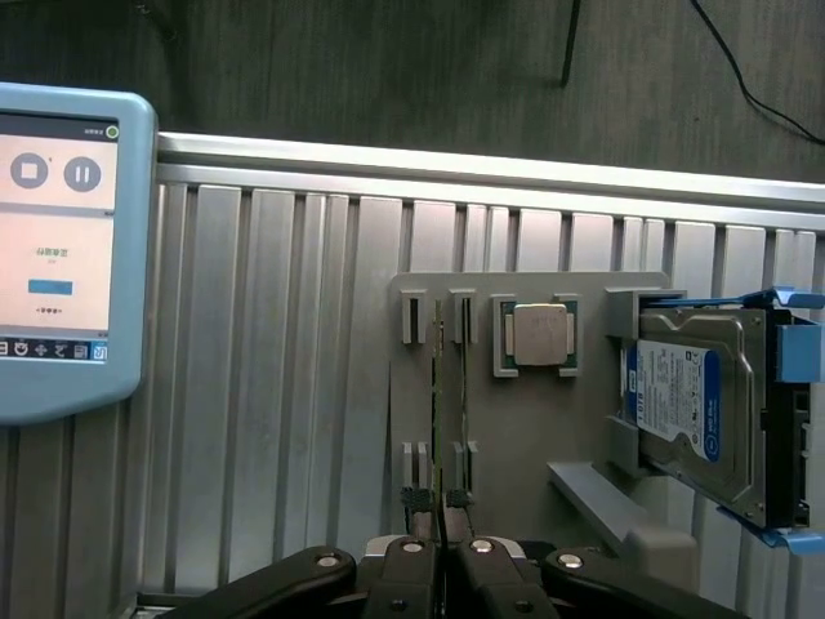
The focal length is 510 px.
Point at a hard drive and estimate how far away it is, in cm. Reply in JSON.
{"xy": [719, 426], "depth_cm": 25.5}
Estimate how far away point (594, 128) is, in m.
1.225
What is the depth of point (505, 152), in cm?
121.6
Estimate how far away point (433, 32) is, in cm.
122.0
